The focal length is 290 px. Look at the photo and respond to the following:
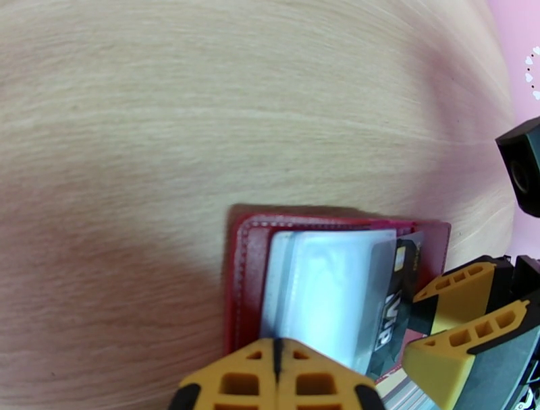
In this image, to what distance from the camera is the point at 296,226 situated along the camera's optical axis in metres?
0.094

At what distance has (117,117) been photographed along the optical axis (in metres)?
0.062

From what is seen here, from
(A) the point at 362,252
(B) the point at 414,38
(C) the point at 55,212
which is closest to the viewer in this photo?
(C) the point at 55,212

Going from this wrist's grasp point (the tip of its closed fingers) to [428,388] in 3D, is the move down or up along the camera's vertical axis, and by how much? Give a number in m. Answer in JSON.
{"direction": "down", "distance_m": 0.032}

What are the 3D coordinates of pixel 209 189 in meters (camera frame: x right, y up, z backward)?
(-0.018, 0.006, -0.079)

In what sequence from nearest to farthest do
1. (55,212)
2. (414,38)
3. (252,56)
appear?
(55,212), (252,56), (414,38)

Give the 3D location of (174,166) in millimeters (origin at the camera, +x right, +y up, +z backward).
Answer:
(-26, 12, -73)

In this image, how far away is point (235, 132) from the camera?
0.266 feet

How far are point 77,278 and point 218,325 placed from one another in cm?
4.7

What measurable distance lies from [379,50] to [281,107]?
70 mm

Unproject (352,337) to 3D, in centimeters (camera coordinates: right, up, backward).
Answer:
(3.5, -5.5, -11.1)

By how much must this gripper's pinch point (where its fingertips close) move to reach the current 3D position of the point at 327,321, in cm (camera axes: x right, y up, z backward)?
(1.9, 0.6, -1.2)

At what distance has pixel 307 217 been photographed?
0.097 m

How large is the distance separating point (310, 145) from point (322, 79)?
2.7 cm

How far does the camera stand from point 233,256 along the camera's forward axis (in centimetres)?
8.5

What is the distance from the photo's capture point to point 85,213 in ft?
0.199

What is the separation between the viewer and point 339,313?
105 millimetres

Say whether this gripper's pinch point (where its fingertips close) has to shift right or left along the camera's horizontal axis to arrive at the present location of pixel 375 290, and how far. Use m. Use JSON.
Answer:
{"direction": "right", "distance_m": 0.043}

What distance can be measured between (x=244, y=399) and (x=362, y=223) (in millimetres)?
80

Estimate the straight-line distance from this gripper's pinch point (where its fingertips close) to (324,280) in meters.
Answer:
0.030

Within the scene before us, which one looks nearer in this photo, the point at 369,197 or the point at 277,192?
the point at 277,192

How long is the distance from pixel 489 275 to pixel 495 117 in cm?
26.7

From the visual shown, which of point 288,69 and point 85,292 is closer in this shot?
point 85,292

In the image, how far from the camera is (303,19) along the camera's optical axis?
8.8 cm

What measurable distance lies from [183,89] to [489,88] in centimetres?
36.8

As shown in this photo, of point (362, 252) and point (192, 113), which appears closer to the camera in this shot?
point (192, 113)

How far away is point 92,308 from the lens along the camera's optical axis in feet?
0.208
